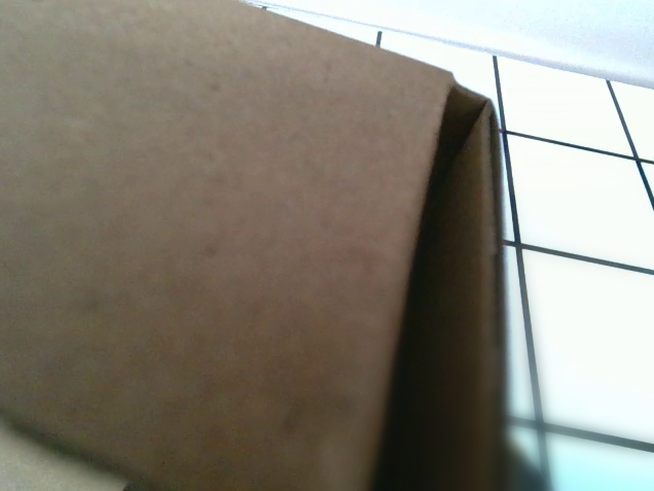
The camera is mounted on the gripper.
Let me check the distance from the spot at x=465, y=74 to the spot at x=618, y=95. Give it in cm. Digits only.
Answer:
13
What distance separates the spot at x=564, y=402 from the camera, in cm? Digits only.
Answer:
19
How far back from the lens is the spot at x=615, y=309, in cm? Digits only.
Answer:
22
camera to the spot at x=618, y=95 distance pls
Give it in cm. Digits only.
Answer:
34
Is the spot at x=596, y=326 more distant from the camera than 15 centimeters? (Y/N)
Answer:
Y
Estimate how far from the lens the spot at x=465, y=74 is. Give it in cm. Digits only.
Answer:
32
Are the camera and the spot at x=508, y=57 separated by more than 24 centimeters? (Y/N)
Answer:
Y
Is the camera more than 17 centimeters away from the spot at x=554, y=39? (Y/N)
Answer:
Y
